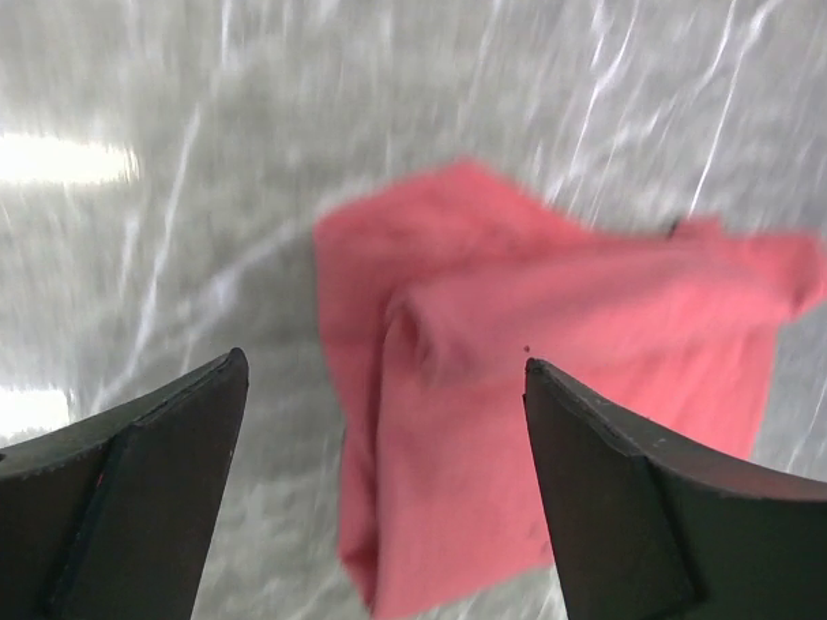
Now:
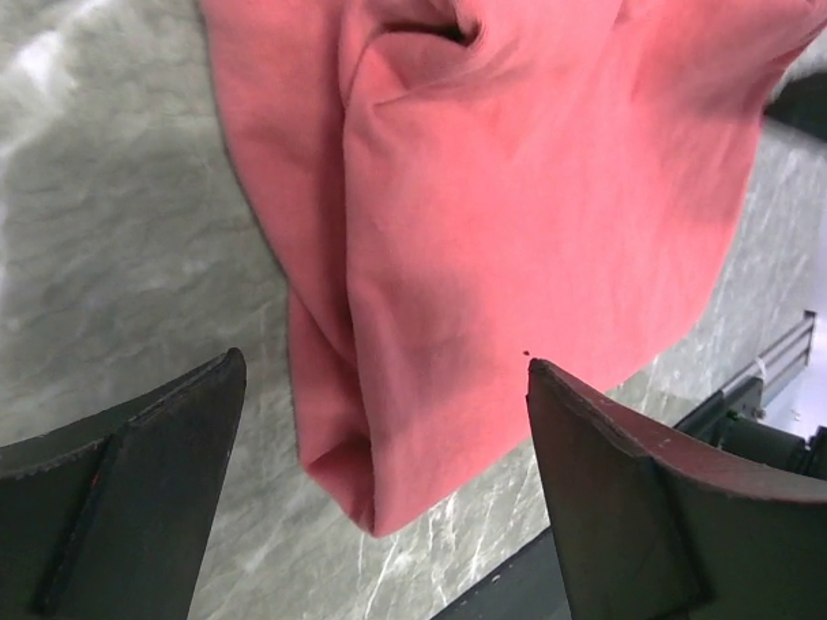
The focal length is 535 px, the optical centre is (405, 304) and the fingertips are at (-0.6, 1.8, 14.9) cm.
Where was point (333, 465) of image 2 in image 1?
[359, 561]
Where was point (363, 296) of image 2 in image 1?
[388, 442]
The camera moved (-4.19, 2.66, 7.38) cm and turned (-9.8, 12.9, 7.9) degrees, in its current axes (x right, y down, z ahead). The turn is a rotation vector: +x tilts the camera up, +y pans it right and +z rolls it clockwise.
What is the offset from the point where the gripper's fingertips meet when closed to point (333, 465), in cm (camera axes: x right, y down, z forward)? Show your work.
In image 1: (359, 561)
Lens distortion: small
Corrected for the turn = (359, 561) rotated by (9.8, -12.9, -7.9) degrees = (270, 475)
Shift in x = 270 − 333 = -63 px
Pixels from centre = 270 − 405 = -135 px
Depth = (focal length × move right − pixels from centre × move ahead) / shift = (535 × (-4.19) − (-135) × 7.38) / (-63) = (-2241.65 − (-996.3)) / (-63) = -1245.35 / (-63) = 19.8 cm
Right of the camera = (x − centre x) × depth / focal length = (333 − 405) × 19.8 / 535 = -2.7 cm
Down from the camera = (y − centre y) × depth / focal length = (465 − 304) × 19.8 / 535 = 6.0 cm
Offset = (right, down, depth) − fingertips = (-2.7, 6.0, 19.8) − (-0.6, 1.8, 14.9) = (-2.1, 4.2, 4.9) cm
Would the fingertips close on that exact spot? no
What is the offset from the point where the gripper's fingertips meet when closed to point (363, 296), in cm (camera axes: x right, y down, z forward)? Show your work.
In image 1: (388, 442)
Lens distortion: small
Corrected for the turn = (388, 442) rotated by (9.8, -12.9, -7.9) degrees = (280, 359)
Shift in x = 280 − 363 = -83 px
Pixels from centre = 280 − 405 = -125 px
Depth = (focal length × move right − pixels from centre × move ahead) / shift = (535 × (-4.19) − (-125) × 7.38) / (-83) = (-2241.65 − (-922.5)) / (-83) = -1319.15 / (-83) = 15.9 cm
Right of the camera = (x − centre x) × depth / focal length = (363 − 405) × 15.9 / 535 = -1.2 cm
Down from the camera = (y − centre y) × depth / focal length = (296 − 304) × 15.9 / 535 = -0.2 cm
Offset = (right, down, depth) − fingertips = (-1.2, -0.2, 15.9) − (-0.6, 1.8, 14.9) = (-0.6, -2.0, 1.0) cm
Would the fingertips close on that exact spot? no
